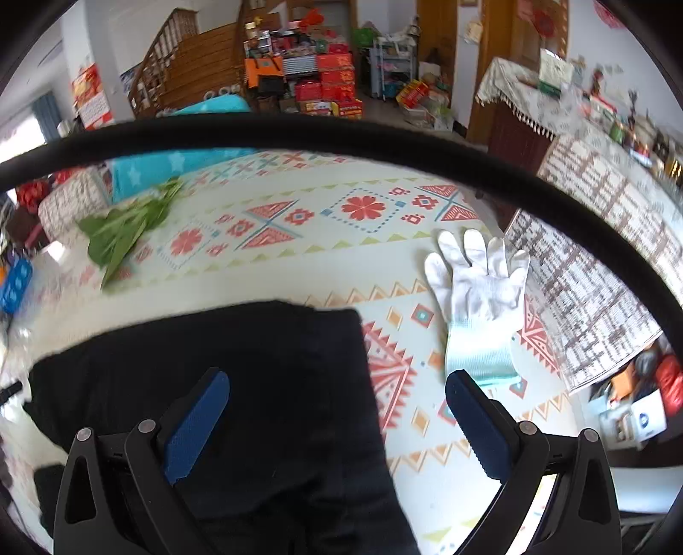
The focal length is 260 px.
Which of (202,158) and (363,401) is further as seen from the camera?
(202,158)

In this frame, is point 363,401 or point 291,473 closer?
point 291,473

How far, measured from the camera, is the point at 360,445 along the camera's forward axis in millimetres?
156

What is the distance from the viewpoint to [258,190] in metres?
0.369

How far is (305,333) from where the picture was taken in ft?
0.671

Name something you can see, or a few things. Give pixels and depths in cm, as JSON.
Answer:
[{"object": "pants", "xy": [256, 384], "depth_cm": 18.7}, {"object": "white glove", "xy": [478, 295], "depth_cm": 21.5}]

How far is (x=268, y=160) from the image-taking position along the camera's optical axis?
0.428 m

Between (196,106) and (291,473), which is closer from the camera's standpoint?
(291,473)

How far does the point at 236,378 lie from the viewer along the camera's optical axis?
191mm

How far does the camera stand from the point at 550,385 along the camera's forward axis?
176 millimetres

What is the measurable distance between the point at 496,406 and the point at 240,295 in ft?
0.808

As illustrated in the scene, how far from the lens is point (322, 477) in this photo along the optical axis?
5.36 inches

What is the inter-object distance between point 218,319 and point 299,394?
4.16 inches

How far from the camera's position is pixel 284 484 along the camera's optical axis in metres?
0.136

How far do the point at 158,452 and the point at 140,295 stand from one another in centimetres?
30.5

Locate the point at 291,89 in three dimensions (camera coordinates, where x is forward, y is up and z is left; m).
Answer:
(2.072, 2.118, 0.473)

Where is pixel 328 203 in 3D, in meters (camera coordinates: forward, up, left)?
(0.333, 0.120, 0.013)

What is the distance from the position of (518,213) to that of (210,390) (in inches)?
24.98
